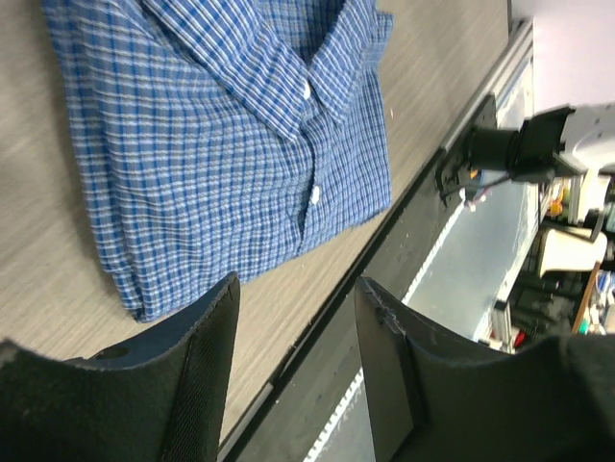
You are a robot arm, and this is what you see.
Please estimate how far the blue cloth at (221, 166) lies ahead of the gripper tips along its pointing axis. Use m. 0.088
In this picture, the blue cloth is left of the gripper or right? left
